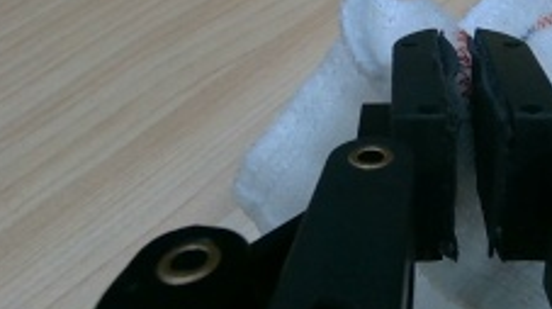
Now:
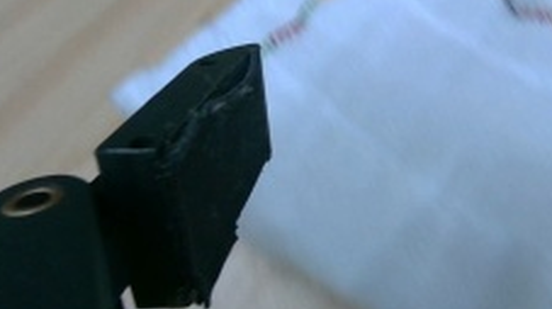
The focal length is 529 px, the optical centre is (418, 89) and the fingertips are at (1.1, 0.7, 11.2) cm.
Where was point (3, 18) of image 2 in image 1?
[180, 23]
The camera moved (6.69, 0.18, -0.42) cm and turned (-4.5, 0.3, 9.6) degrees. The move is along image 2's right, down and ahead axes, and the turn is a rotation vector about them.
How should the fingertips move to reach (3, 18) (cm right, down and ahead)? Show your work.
Same point in image 1: (180, 23)
Lens distortion: small
Without the rotation = (180, 23) rotated by (4.5, -0.3, -9.6) degrees = (163, 22)
Disparity in x = 163 − 3 = 160 px
Pixels from centre = 163 − 418 = -255 px
Depth = (focal length × move right − pixels from centre × move ahead) / disparity = (529 × 6.69 − (-255) × (-0.42)) / 160 = (3539.01 − 107.1) / 160 = 3431.91 / 160 = 21.4 cm
Right of the camera ≈ -17.0 cm
Down from the camera ≈ -2.9 cm
From the fingertips = (right, down, depth) − fingertips = (-17.0, -2.9, 21.4) − (1.1, 0.7, 11.2) = (-18.1, -3.6, 10.2) cm
Between the fingers? no
